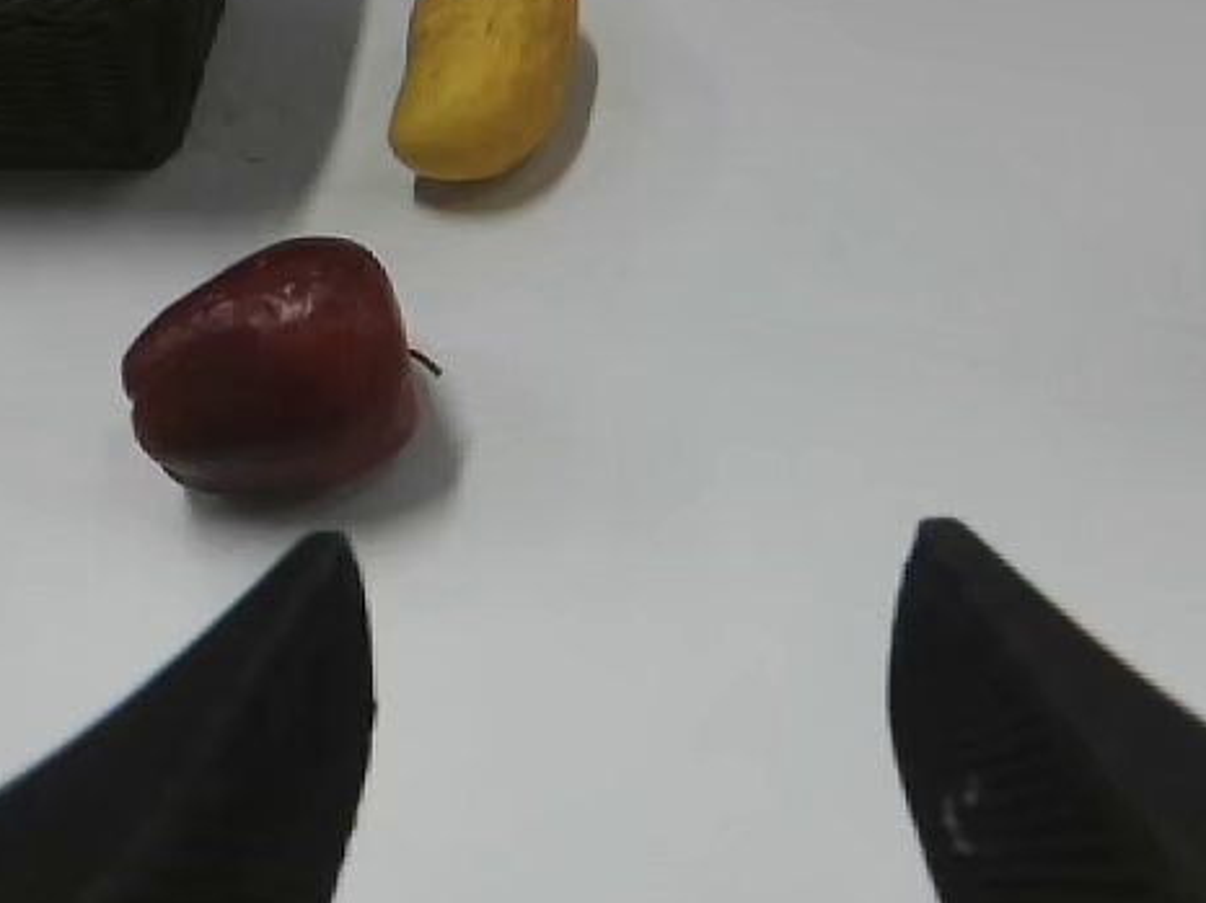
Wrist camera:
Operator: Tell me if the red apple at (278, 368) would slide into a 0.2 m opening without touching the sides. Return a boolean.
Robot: true
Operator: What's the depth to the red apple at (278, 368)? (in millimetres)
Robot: Looks like 338 mm.
